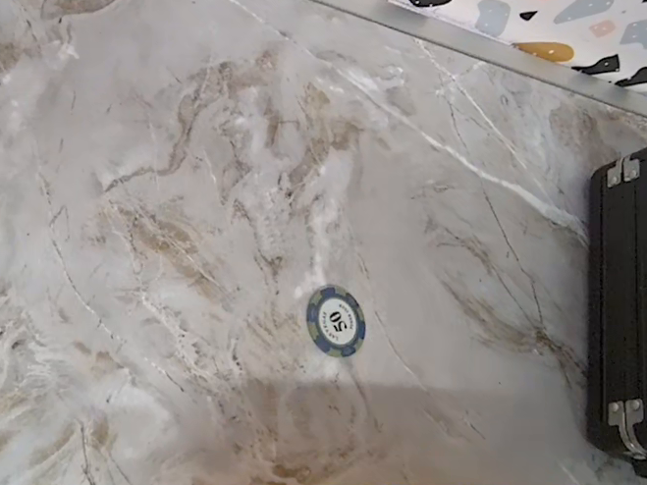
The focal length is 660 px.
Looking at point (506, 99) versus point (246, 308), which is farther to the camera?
point (506, 99)

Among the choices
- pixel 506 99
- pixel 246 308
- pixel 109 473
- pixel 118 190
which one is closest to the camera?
pixel 109 473

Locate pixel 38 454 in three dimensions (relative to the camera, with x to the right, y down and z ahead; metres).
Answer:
(-0.135, 0.095, 0.291)

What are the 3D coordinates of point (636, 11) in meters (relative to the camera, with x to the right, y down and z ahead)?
(0.231, -0.168, 0.593)

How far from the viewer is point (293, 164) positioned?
1.396ft

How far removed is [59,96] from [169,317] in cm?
13.1

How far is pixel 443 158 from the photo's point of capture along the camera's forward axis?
50.0 cm

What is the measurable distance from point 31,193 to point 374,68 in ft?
0.87

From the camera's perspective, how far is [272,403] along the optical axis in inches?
14.57

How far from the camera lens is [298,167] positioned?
427 mm

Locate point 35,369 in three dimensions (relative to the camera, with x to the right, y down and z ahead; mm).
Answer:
(-140, 59, 300)

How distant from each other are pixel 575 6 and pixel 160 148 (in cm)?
36.8

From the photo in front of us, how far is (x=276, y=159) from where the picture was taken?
41.9 cm

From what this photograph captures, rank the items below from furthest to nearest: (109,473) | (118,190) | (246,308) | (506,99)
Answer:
(506,99)
(246,308)
(118,190)
(109,473)

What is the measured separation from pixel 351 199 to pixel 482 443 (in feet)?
0.53

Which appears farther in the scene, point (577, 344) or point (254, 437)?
point (577, 344)

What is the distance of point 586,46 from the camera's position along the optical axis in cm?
62.8

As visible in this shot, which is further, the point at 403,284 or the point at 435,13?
the point at 435,13

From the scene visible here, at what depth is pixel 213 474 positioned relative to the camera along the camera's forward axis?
0.34 m

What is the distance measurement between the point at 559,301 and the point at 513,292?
4.1cm

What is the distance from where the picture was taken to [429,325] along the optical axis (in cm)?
44.9

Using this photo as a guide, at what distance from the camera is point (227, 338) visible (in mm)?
365

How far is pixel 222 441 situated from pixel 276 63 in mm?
230
